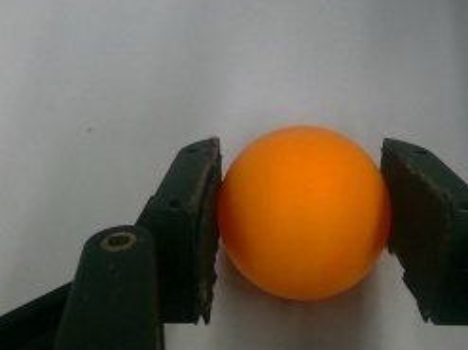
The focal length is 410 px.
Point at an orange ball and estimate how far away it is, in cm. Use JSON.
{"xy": [302, 210], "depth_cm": 6.9}
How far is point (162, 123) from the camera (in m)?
0.13
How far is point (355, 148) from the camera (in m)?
0.08
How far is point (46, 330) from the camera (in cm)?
6.3
